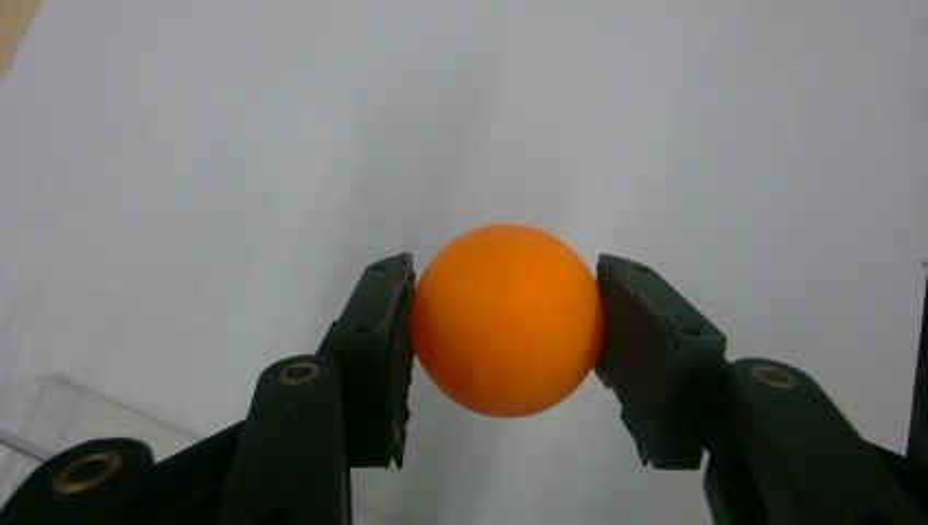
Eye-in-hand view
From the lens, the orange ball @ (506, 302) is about 3.0 inches away.
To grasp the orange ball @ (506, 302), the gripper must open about 1.3 inches.
